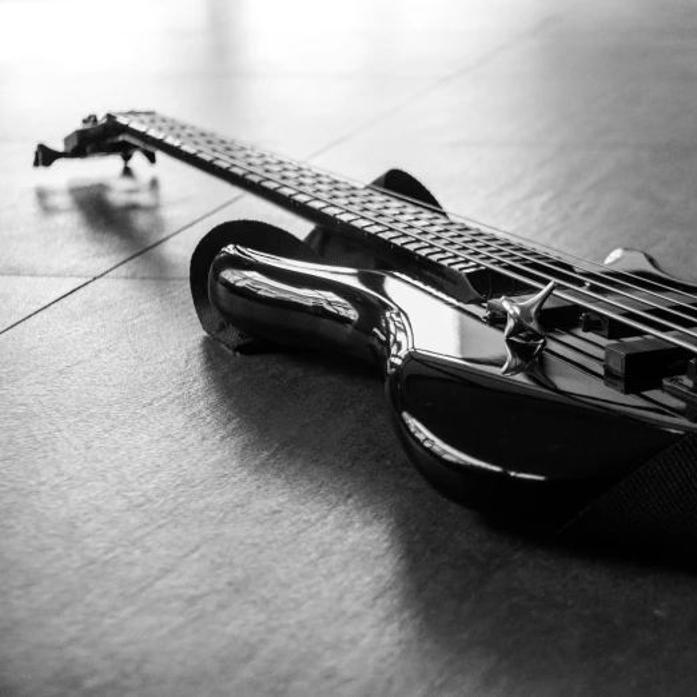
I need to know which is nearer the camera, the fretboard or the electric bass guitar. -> the electric bass guitar
